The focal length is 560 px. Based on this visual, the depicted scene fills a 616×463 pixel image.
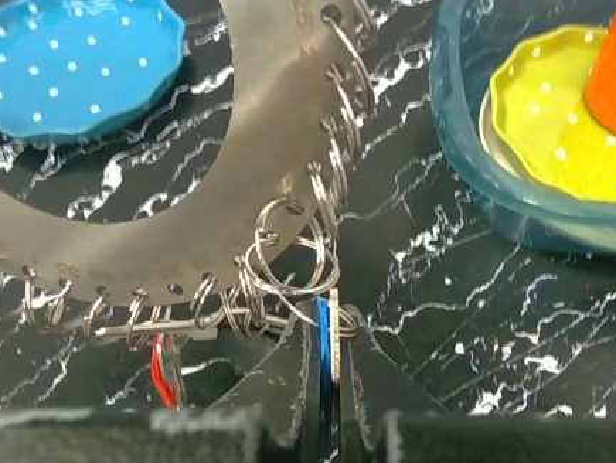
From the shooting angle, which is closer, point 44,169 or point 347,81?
point 347,81

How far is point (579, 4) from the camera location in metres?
0.447

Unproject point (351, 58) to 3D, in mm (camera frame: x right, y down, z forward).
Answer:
(10, -38, 121)

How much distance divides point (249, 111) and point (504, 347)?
276mm

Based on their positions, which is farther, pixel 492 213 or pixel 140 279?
pixel 492 213

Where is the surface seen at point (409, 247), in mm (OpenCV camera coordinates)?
(72, 11, 391)

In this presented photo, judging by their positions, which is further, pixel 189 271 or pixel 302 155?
pixel 189 271

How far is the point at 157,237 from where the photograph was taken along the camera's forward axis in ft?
0.497

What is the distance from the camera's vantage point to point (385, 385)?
0.293 feet

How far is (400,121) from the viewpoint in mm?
457

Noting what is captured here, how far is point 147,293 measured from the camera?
0.159 m

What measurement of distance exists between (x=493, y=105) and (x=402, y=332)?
18.9cm

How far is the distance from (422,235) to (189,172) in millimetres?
186

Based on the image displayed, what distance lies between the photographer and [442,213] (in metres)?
0.405

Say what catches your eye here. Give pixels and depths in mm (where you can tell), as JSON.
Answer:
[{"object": "yellow plate", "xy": [557, 125], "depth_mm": 418}, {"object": "keyring", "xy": [252, 40]}]

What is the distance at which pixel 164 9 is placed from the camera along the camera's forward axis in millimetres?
511

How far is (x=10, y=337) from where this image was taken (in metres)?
0.368

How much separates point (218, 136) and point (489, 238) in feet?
0.746
